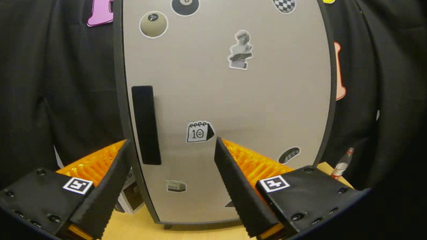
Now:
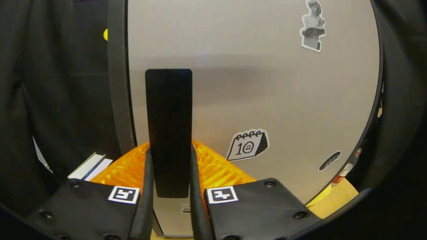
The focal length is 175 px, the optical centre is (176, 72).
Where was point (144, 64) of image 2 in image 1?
[134, 83]
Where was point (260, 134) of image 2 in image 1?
[206, 124]
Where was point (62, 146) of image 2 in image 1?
[79, 150]
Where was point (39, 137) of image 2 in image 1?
[60, 143]
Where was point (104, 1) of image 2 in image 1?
[113, 28]
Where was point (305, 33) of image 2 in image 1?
[232, 58]
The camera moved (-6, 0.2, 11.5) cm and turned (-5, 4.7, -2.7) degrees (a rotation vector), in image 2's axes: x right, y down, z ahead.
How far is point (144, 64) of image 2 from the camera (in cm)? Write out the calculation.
Same point in image 1: (134, 83)
Lens distortion: small
Without the rotation = (134, 83) rotated by (5, -4.7, 2.7) degrees = (118, 65)
Shift in x = 118 − 144 = -26 px
Pixels from centre = 118 − 176 = -58 px
Depth = (focal length × move right − pixels from centre × move ahead) / shift = (175 × (-6) − (-58) × 11.5) / (-26) = (-1050 − (-667)) / (-26) = -383 / (-26) = 14.7 cm
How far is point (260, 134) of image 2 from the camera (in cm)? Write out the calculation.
Same point in image 1: (206, 124)
Lens distortion: too large to triangulate
Estimated depth ≈ 14.6 cm
